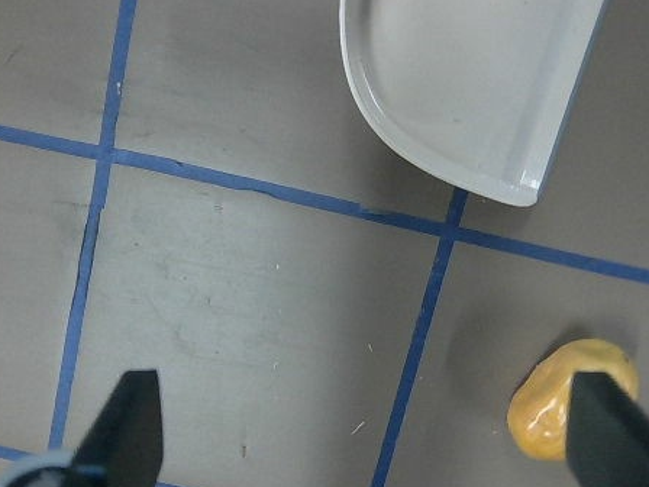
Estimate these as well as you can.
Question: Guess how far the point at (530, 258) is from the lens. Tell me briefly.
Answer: Measured from the camera, the point at (530, 258) is 46.3 centimetres away.

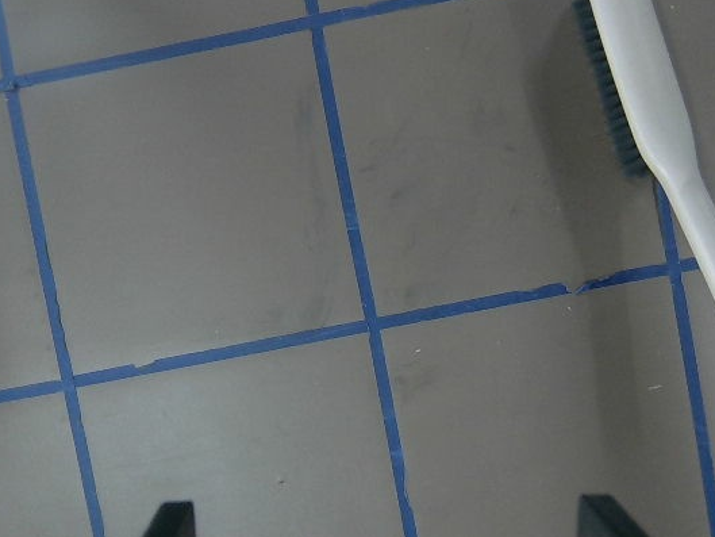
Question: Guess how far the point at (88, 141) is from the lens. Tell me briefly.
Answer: Measured from the camera, the point at (88, 141) is 48.5 centimetres away.

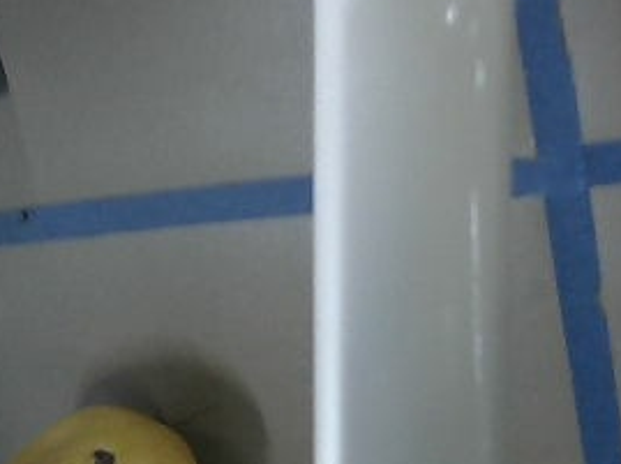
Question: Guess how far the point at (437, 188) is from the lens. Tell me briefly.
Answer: Measured from the camera, the point at (437, 188) is 12.0 centimetres away.

